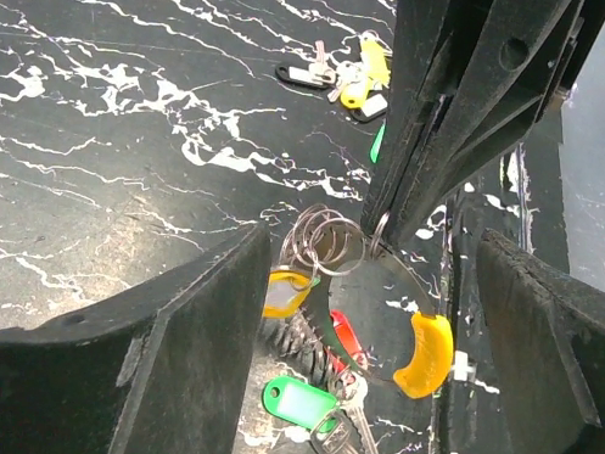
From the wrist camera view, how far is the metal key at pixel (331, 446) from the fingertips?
approx 195 mm
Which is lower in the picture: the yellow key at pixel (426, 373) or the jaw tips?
The yellow key at pixel (426, 373) is lower in the picture.
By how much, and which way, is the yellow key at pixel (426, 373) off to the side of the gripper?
About 25 mm to the right.
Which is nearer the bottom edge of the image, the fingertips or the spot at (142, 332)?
The spot at (142, 332) is nearer the bottom of the image than the fingertips.
